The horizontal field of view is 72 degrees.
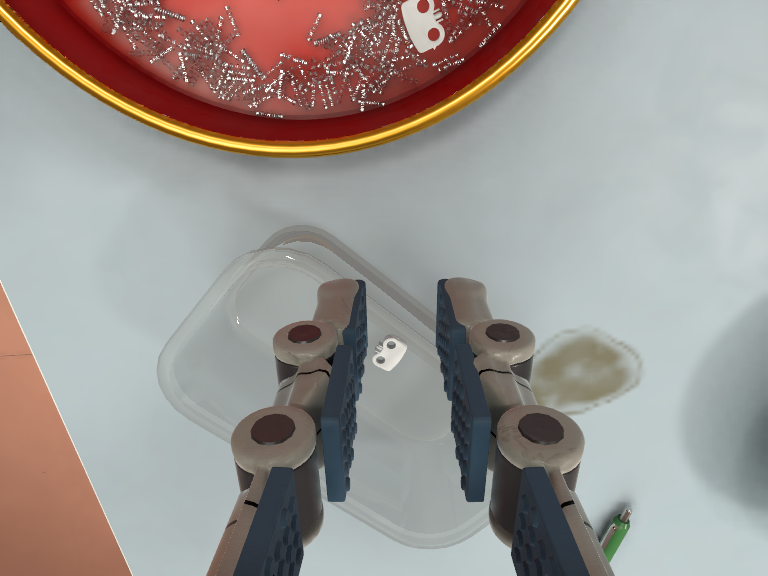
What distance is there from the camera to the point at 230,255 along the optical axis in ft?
0.813

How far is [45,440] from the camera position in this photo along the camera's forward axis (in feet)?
4.024

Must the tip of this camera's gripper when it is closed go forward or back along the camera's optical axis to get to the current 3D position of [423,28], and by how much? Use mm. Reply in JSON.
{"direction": "forward", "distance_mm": 58}

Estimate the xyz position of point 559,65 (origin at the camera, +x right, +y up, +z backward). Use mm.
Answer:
(70, 88, -209)

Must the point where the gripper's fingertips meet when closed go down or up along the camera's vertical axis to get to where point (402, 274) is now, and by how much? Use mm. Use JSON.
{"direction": "up", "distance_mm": 22}

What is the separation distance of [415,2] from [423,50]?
16 millimetres

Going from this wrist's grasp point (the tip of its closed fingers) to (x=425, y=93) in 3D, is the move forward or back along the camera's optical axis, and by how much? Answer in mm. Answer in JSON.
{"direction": "forward", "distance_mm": 67}

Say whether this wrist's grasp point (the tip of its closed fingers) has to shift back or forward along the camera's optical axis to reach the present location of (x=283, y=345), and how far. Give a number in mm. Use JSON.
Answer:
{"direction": "back", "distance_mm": 20}

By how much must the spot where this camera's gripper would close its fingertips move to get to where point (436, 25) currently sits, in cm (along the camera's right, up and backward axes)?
(1.5, 11.3, -5.7)

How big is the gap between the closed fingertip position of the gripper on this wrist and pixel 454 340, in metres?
0.017

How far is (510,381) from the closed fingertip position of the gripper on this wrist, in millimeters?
37

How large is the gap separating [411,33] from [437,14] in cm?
1.1

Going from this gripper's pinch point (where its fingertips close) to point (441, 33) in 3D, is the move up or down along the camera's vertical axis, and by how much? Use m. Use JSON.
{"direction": "up", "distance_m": 0.111}

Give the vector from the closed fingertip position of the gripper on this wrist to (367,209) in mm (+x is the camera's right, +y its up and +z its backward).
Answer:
(-12, 51, -98)

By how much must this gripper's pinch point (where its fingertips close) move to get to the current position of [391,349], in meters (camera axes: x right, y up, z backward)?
(-0.001, -0.015, -0.122)

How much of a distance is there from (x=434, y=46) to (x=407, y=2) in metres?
0.018

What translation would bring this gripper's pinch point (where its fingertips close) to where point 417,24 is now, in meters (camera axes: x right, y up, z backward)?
(0.008, 0.113, -0.057)

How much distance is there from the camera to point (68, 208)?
0.781 feet

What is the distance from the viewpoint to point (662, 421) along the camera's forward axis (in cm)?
29.0

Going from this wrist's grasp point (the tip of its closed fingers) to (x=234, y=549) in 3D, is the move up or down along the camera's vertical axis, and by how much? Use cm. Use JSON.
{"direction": "down", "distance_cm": 2.1}
